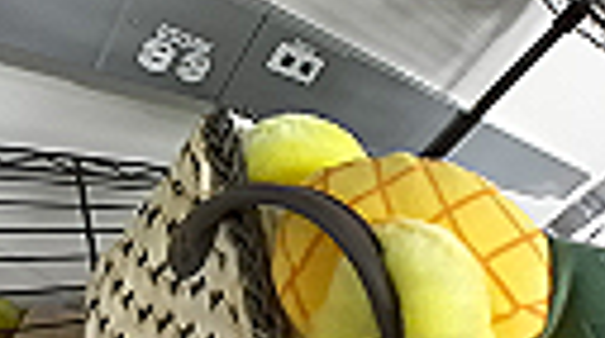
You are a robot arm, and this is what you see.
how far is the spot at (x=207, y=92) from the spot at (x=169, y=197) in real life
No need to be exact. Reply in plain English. Taking depth into account, the spot at (x=169, y=197) and the spot at (x=207, y=92) are 0.26 m apart.
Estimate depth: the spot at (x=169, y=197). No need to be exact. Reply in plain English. From where the picture was taken, the spot at (x=169, y=197) is about 0.26 m away.
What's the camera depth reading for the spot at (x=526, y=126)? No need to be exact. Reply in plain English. The spot at (x=526, y=126) is at a depth of 0.96 m.
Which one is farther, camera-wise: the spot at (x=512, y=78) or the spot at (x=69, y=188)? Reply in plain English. In terms of distance to the camera, between the spot at (x=512, y=78) and the spot at (x=69, y=188) the larger belongs to the spot at (x=512, y=78).
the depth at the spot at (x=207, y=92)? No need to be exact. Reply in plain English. Relative to the camera, the spot at (x=207, y=92) sits at a depth of 0.49 m.
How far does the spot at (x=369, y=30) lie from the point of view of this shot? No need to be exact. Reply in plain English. The spot at (x=369, y=30) has a depth from the camera of 0.59 m.
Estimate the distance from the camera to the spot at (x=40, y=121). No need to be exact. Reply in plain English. In camera coordinates, the spot at (x=40, y=121) has a depth of 0.47 m.
